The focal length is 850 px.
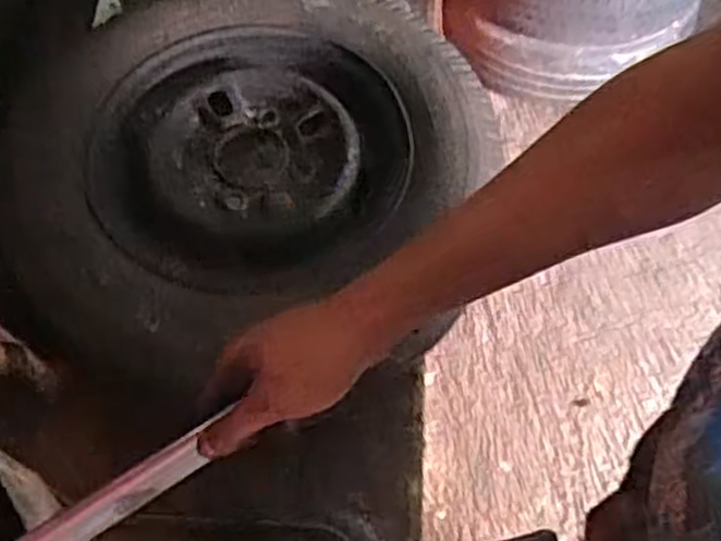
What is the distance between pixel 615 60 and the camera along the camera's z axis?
1718mm

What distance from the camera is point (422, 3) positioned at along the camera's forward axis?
1.125 metres

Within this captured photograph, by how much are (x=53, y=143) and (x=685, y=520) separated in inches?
27.50

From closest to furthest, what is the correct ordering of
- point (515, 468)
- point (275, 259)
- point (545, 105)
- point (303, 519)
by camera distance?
point (303, 519) → point (275, 259) → point (515, 468) → point (545, 105)

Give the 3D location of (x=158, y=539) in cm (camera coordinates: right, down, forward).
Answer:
(-18.8, 24.8, 78.6)

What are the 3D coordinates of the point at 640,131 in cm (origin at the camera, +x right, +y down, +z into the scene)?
(15.9, -8.0, 49.0)

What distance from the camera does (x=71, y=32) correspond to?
92.5cm

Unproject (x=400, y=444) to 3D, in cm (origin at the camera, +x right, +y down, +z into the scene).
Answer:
(3.7, 16.9, 84.1)

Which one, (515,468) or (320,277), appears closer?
(320,277)

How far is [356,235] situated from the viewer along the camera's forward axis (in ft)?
2.997

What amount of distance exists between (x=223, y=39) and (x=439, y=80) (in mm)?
241

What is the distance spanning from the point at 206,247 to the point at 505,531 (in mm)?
844

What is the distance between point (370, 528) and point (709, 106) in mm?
500

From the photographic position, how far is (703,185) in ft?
1.604

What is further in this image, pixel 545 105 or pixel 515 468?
pixel 545 105

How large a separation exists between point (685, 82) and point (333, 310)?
0.238 metres

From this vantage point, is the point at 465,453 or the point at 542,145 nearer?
the point at 542,145

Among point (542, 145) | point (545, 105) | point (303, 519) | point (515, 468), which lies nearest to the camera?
point (542, 145)

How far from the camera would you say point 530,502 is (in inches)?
57.87

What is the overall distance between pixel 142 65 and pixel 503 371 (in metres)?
0.918

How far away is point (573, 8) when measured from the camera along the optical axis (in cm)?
158.2

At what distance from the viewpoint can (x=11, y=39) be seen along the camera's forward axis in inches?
34.82

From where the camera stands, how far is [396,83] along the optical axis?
3.037 feet
